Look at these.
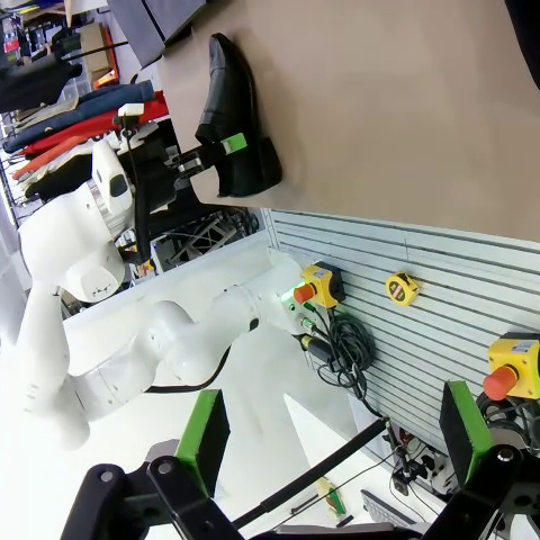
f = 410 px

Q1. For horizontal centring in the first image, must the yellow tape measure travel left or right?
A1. Left.

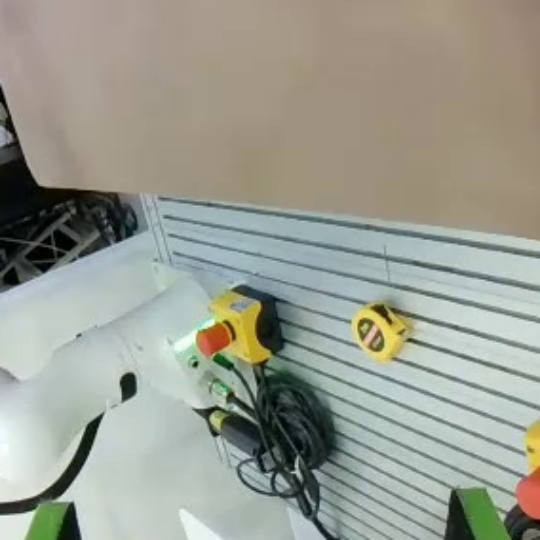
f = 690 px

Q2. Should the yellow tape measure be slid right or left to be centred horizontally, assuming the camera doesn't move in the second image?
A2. Left.

